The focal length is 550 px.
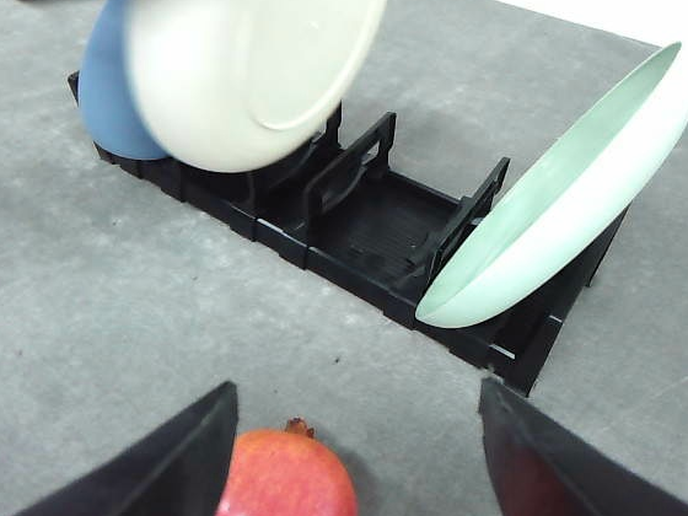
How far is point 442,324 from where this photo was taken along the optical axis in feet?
0.938

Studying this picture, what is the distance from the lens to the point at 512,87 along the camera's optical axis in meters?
0.558

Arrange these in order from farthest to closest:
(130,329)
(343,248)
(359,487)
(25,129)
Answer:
1. (25,129)
2. (343,248)
3. (130,329)
4. (359,487)

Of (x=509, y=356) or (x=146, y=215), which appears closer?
(x=509, y=356)

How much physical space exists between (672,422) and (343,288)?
8.69 inches

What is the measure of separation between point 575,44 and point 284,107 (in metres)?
0.461

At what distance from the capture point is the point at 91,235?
42.9cm

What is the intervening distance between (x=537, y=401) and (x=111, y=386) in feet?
0.857

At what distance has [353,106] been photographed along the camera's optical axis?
0.538 meters

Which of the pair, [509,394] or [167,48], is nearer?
[509,394]

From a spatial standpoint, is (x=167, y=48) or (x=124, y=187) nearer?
(x=167, y=48)

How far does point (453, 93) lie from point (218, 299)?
1.049ft

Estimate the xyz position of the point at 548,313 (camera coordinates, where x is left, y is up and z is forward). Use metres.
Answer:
(-0.106, -0.029, 0.286)

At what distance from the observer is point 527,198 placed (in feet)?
1.145

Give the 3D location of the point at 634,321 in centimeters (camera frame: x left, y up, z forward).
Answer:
(-19.7, -4.3, 37.3)

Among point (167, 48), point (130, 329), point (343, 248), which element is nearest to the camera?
point (167, 48)

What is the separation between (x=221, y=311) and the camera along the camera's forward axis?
382 mm

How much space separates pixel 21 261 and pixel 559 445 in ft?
1.379

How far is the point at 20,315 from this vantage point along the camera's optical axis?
0.382m

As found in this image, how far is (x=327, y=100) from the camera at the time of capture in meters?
0.304

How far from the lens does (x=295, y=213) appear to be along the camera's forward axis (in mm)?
423

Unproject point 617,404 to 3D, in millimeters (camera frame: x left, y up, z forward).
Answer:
(-166, -89, 334)

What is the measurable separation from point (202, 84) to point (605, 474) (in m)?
0.221
